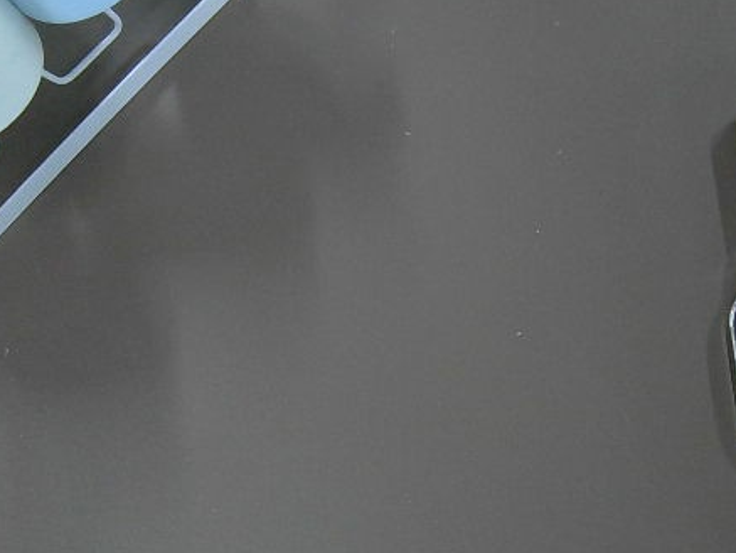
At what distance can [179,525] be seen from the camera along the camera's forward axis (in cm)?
37.0

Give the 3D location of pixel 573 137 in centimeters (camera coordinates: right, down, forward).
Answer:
(9.7, -6.6, 36.6)

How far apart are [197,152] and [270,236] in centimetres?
5.7

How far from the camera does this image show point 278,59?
39.5cm

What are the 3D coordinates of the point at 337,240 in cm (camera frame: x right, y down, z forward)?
(-1.4, -1.7, 37.7)

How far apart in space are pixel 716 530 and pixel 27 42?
1.151 ft

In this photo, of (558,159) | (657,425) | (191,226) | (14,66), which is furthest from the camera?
(191,226)

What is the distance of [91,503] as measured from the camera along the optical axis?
1.240ft

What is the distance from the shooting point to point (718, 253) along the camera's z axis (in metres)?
0.348

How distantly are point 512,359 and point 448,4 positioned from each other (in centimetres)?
17.6

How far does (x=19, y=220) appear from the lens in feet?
1.328

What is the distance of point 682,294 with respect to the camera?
1.141 feet

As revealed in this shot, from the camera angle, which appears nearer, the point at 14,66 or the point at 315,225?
the point at 14,66

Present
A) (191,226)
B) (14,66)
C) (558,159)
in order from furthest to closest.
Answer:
1. (191,226)
2. (558,159)
3. (14,66)

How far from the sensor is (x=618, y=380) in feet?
1.139

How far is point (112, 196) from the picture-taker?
0.399 m

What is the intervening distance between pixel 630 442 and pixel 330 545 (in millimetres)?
143

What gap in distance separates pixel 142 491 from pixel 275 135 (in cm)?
18.2

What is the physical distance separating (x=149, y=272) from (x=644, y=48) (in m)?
0.261

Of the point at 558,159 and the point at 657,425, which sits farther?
the point at 558,159

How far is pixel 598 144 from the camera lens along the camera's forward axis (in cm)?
36.4

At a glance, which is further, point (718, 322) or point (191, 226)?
point (191, 226)

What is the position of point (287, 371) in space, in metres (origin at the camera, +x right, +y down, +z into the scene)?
(-0.038, 0.045, 0.372)
